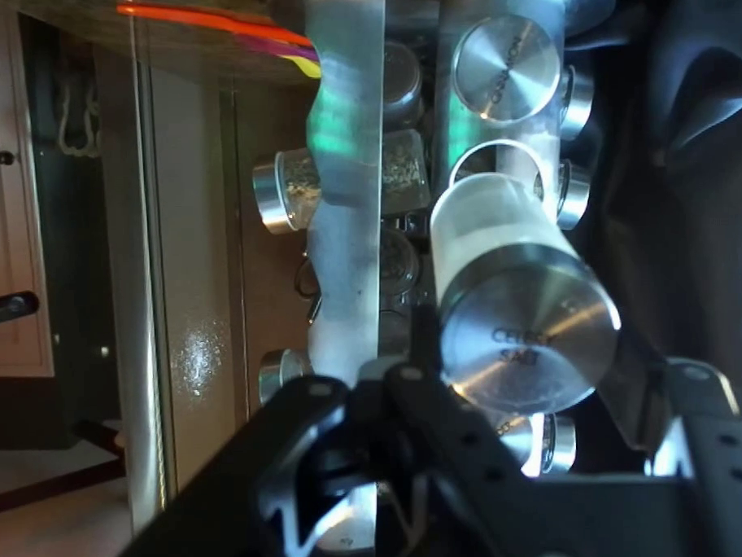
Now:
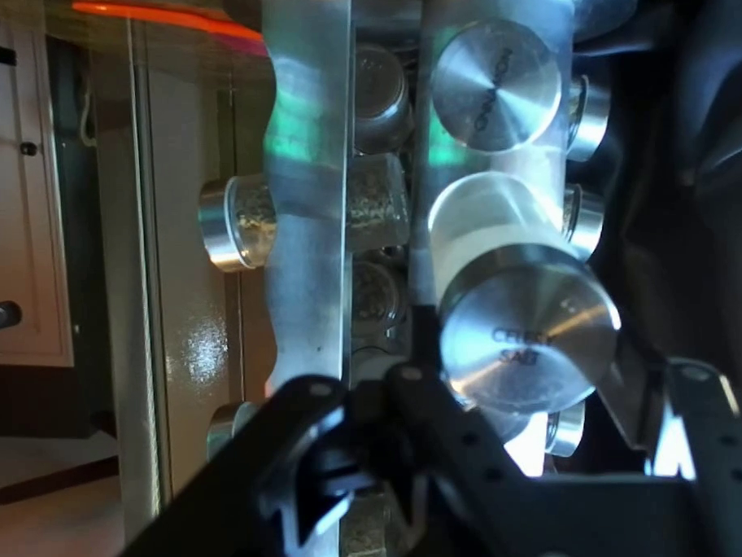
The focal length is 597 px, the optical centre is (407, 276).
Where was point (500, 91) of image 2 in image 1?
[511, 72]
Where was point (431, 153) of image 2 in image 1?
[451, 127]
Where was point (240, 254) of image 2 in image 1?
[288, 217]
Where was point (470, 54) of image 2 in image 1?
[488, 42]
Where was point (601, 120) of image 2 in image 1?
[586, 104]
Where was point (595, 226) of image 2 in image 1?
[582, 196]
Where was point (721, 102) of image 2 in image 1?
[686, 88]
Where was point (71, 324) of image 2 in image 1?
[50, 334]
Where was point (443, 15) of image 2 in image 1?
[459, 14]
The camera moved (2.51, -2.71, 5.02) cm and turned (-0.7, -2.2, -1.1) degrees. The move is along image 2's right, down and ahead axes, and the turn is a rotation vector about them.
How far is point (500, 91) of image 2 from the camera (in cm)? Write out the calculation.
Match in image 1: (511, 72)
Lens distortion: small
Corrected for the turn = (511, 72) rotated by (0.7, 2.2, 1.1) degrees = (539, 65)
Parallax in x = 539 − 500 = 39 px
Pixels from centre = 539 − 407 = 132 px
Depth = (focal length × move right − pixels from centre × move ahead) ÷ parallax = (597 × 2.51 − 132 × 5.02) ÷ 39 = (1498.47 − 662.64) ÷ 39 = 835.83 ÷ 39 = 21.4 cm
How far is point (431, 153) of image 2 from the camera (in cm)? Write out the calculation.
Match in image 1: (451, 127)
Lens distortion: small
Corrected for the turn = (451, 127) rotated by (0.7, 2.2, 1.1) degrees = (477, 120)
Parallax in x = 477 − 431 = 46 px
Pixels from centre = 477 − 407 = 70 px
Depth = (focal length × move right − pixels from centre × move ahead) ÷ parallax = (597 × 2.51 − 70 × 5.02) ÷ 46 = (1498.47 − 351.4) ÷ 46 = 1147.07 ÷ 46 = 24.9 cm
